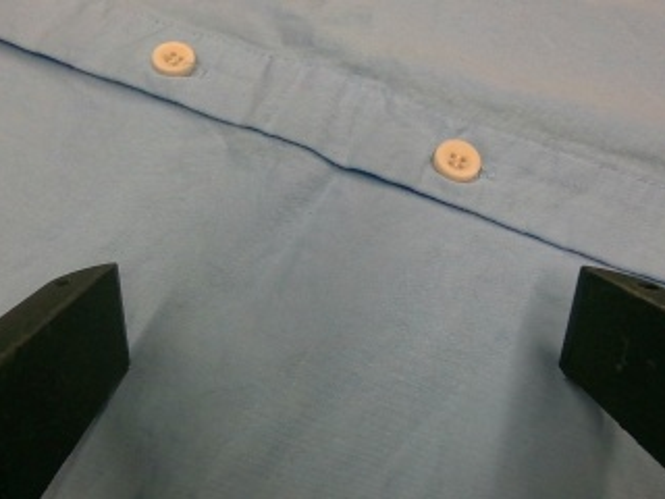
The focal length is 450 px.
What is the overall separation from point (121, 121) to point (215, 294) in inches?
4.23

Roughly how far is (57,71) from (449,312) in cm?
23.5

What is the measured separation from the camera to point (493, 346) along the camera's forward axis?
18.5cm

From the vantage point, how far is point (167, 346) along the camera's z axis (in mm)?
176

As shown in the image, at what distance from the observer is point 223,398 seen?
0.554 feet

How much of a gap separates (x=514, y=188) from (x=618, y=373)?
0.113 metres

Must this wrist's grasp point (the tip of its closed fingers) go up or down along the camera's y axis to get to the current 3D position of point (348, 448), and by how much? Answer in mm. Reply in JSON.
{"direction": "down", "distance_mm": 65}

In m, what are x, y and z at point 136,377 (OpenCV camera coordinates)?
(-0.076, 0.049, 0.169)

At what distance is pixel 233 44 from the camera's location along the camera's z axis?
0.807 feet

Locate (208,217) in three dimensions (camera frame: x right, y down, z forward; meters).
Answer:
(-0.056, -0.015, 0.202)

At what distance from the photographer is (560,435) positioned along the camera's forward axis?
17.2 centimetres

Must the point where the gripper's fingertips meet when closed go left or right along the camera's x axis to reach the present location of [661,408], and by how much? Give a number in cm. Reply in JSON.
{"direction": "right", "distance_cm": 7.0}

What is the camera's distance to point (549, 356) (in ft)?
0.607

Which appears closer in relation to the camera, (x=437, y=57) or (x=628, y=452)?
(x=628, y=452)

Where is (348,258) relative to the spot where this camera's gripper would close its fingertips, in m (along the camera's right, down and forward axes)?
(0.004, -0.003, 0.084)

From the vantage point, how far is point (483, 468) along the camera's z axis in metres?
0.165

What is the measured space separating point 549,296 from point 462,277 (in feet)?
0.121

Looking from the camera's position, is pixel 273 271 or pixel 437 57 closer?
pixel 273 271

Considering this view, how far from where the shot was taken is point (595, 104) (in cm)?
24.6

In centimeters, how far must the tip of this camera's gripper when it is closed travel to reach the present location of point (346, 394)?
7.6

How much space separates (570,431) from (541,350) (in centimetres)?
3.1

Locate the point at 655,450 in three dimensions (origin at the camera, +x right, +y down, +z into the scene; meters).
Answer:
(0.074, 0.046, 0.108)

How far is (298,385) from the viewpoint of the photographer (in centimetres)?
17.3

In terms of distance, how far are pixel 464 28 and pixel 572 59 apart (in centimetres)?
6.2

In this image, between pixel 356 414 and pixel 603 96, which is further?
pixel 603 96
